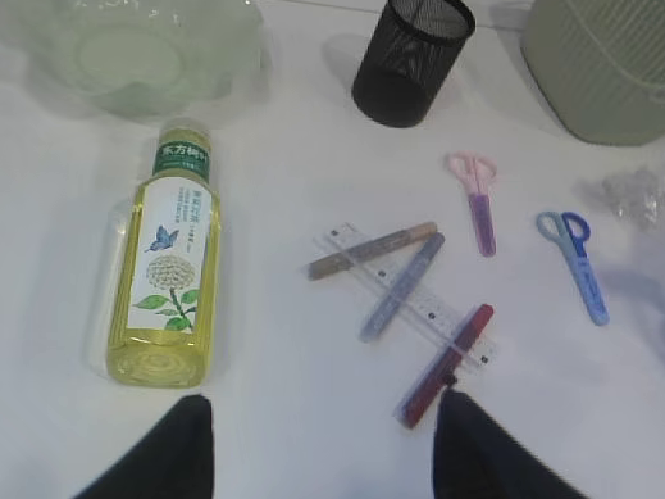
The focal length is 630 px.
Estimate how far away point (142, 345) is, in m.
0.358
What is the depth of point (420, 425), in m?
0.437
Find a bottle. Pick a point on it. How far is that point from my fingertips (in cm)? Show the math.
Where the fingertips would meet: pixel (325, 438), depth ≈ 12.0 cm
Bottle: pixel (160, 339), depth ≈ 35.8 cm
Ahead = object depth - fingertip depth = 35.8 - 12.0 = 23.8 cm
Right of the fingertips ≈ -8.9 cm
Down from the fingertips ≈ 0.6 cm
Straight-line distance = √(ahead² + right² + down²) = √(23.8² + (-8.9)² + 0.6²) = 25.4 cm
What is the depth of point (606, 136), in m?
0.667
